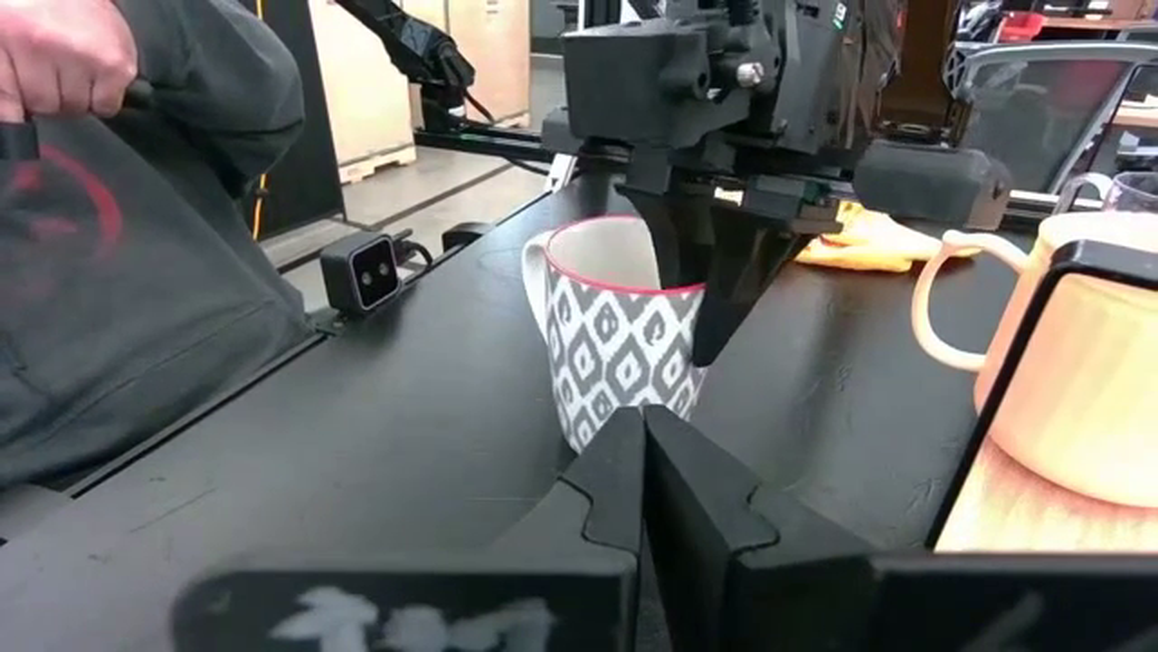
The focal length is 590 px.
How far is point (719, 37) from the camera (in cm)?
16.8
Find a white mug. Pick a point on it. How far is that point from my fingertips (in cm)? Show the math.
Where the fingertips would meet: pixel (635, 430), depth: about 10.9 cm
White mug: pixel (616, 354), depth: about 25.0 cm
Forward = object depth - fingertip depth = 25.0 - 10.9 = 14.1 cm
Right of the fingertips: about 0.6 cm
Down from the fingertips: about -0.8 cm
Total distance = sqrt(forward^2 + right^2 + down^2) = sqrt(14.1^2 + 0.6^2 + (-0.8)^2) = 14.1 cm
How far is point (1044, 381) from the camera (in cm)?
21.5
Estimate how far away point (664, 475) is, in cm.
8.2
